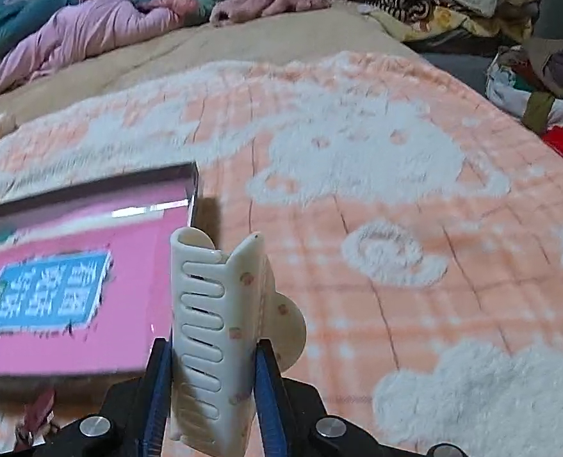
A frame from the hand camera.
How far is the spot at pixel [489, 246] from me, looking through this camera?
About 27.4 cm.
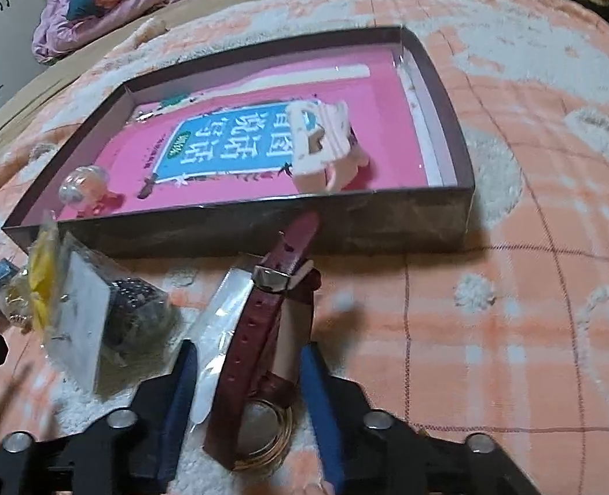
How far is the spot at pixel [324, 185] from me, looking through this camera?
About 17.6 cm.
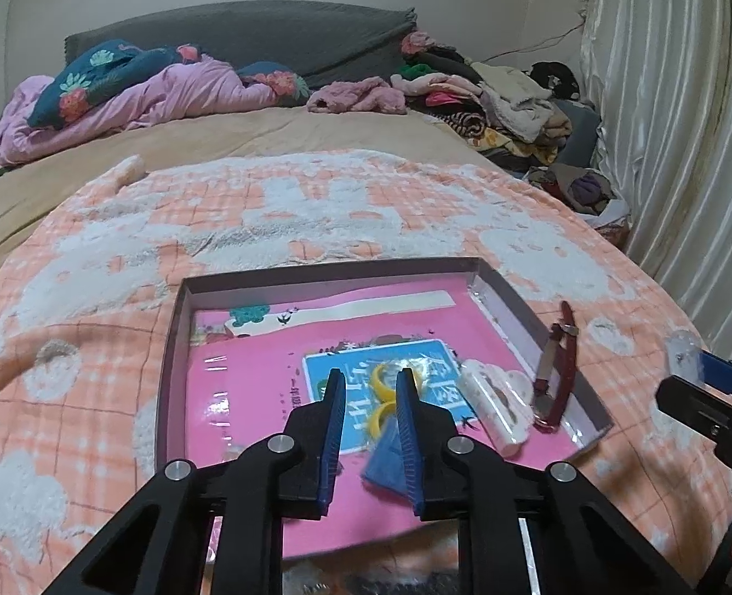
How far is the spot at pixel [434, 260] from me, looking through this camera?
About 33.9 cm.
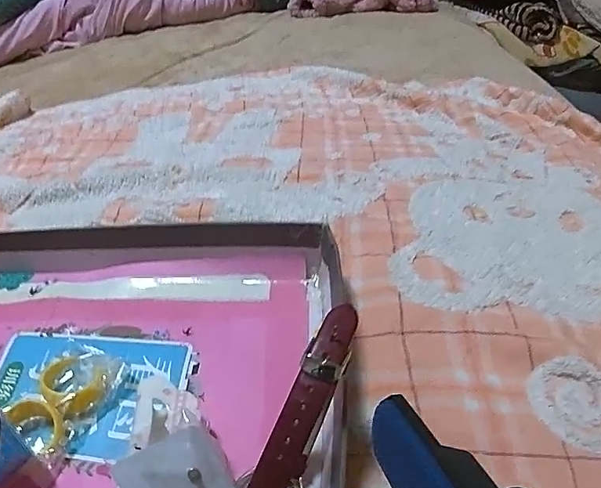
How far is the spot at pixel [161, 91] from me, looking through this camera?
About 70.8 cm.
